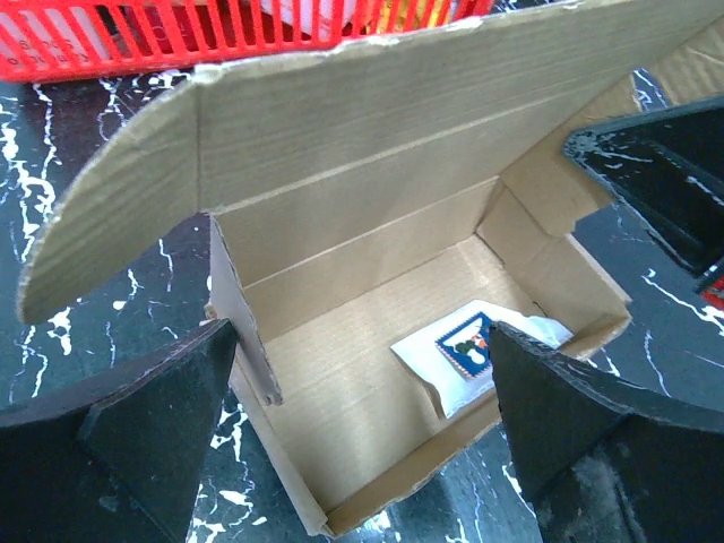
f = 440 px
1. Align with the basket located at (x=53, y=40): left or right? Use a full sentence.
The lateral correction needed for the basket located at (x=53, y=40) is to the left.
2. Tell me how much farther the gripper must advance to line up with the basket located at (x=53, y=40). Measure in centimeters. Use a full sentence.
In the pointing direction, the distance still to close between the jaws and the basket located at (x=53, y=40) is 22.5 cm.
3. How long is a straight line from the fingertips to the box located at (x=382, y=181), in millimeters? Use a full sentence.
Measured from the fingertips, the box located at (x=382, y=181) is 53 mm away.
